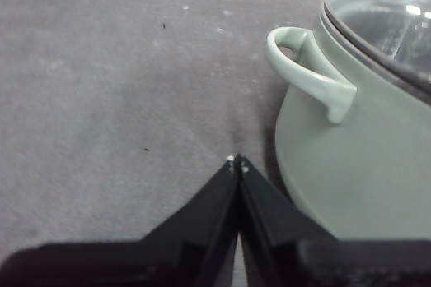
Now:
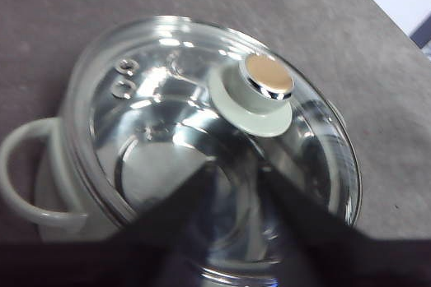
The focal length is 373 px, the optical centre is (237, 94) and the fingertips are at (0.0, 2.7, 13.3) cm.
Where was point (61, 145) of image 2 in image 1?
[320, 41]
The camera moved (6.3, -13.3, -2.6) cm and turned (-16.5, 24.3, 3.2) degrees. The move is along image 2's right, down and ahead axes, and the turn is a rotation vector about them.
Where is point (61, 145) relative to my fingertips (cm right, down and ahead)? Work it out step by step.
Same point in image 1: (320, 41)
Lens distortion: small
With the camera's turn undone = (320, 41) rotated by (16.5, -24.3, -3.2) degrees = (152, -78)
Shift in y = -78 − 145 = -223 px
Pixels from centre = -78 − 94 = -172 px
Depth = (focal length × move down − pixels from centre × move ahead) ÷ shift = (373 × (-13.3) − (-172) × (-2.6)) ÷ (-223) = (-4960.9 − 447.2) ÷ (-223) = -5408.1 ÷ (-223) = 24.3 cm
Right of the camera = (x − centre x) × depth ÷ focal length = (61 − 237) × 24.3 ÷ 373 = -11.5 cm
Down from the camera = (y − centre y) × depth ÷ focal length = (145 − 94) × 24.3 ÷ 373 = 3.3 cm
Offset = (right, down, depth) − fingertips = (-11.5, 3.3, 24.3) − (0.0, 2.7, 13.3) = (-11.5, 0.6, 11.0) cm
Is that point where the fingertips would close? no
